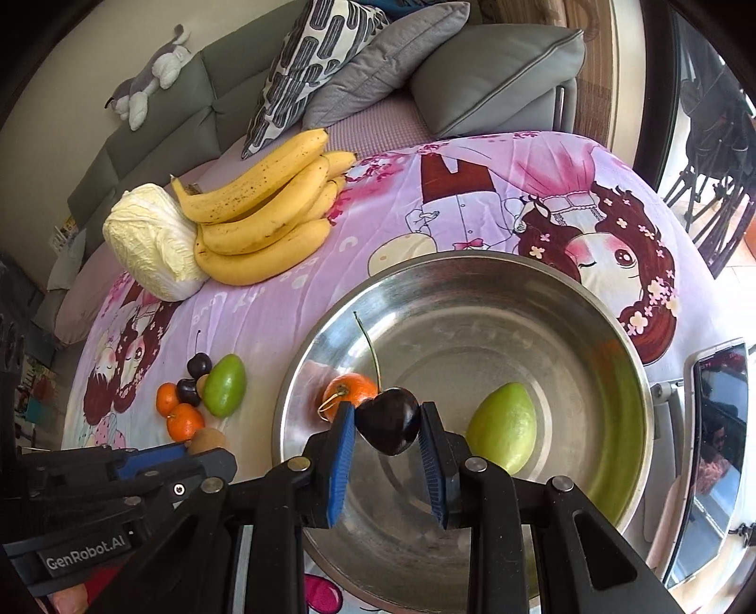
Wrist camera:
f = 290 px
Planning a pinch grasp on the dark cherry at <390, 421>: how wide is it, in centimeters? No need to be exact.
3
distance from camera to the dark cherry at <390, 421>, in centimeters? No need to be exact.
11
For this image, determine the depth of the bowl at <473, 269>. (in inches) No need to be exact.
8
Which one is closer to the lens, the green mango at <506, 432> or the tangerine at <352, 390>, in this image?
green mango
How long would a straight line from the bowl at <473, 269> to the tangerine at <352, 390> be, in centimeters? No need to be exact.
12
